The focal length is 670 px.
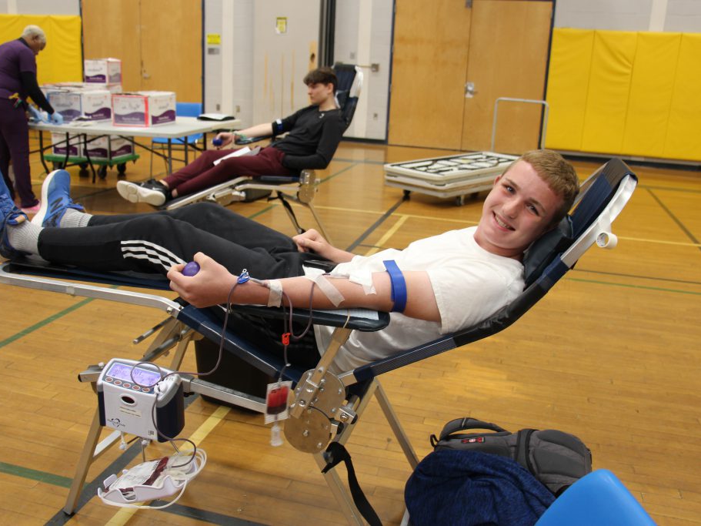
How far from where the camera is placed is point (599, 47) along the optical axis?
29.2 ft

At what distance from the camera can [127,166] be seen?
24.5 ft

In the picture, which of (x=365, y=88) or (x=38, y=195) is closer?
(x=38, y=195)

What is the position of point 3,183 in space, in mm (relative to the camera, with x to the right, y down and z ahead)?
(-1061, -242, 2018)

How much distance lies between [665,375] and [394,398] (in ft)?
3.96

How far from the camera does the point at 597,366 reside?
2.91 m

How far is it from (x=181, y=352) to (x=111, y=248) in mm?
531

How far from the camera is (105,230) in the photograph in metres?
1.83

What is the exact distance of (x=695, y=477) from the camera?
2.14 m

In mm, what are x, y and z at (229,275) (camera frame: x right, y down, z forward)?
(-277, 28, 1521)

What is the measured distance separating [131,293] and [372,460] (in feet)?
3.15

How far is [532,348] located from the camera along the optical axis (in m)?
3.07

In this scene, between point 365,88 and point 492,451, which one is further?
point 365,88

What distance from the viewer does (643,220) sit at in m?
5.93

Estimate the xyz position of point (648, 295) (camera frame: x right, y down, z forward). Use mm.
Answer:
(1719, 187, 3881)

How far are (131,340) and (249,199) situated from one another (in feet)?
10.8

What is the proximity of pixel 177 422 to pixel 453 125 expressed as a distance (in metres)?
8.76

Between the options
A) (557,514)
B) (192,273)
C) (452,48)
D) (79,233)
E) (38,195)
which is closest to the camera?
(557,514)

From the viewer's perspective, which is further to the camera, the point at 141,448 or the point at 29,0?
the point at 29,0

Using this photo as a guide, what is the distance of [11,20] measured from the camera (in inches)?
424

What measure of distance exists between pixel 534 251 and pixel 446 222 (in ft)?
12.7

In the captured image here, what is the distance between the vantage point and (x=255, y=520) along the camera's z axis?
1830 mm

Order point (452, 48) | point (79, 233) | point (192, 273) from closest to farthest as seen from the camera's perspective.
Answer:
1. point (192, 273)
2. point (79, 233)
3. point (452, 48)
